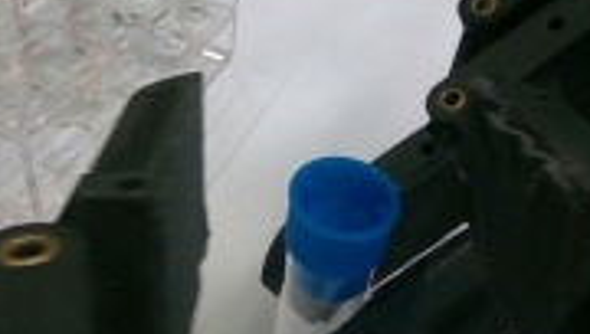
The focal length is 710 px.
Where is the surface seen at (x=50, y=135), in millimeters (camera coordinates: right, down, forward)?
(-79, -10, 226)

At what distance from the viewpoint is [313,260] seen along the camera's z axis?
4.18 inches

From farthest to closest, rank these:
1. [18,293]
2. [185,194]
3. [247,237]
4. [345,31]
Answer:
[345,31]
[247,237]
[185,194]
[18,293]

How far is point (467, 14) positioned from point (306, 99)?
20.3 cm

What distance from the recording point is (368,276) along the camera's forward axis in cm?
11.1

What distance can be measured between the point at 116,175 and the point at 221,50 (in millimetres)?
285

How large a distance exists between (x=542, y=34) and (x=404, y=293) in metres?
0.058

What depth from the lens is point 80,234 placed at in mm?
75

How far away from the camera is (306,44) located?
37.7 cm

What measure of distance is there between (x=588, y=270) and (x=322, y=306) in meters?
0.050

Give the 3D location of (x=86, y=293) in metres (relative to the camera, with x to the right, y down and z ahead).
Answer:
(-0.019, 0.012, 0.067)

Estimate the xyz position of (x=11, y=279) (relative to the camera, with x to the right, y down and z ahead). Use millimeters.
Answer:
(-27, 11, 67)

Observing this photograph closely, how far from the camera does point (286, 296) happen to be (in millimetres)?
119

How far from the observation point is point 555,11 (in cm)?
13.7

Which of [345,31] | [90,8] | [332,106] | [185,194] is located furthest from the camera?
[345,31]

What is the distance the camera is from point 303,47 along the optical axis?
37.4 centimetres

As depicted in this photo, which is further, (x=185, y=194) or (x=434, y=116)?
(x=434, y=116)

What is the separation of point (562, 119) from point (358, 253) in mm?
35

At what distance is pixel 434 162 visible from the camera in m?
0.131

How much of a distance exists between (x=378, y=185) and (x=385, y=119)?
0.236m

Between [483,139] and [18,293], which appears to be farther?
[483,139]

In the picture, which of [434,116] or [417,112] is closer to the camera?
[434,116]

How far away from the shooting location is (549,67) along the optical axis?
0.135 metres
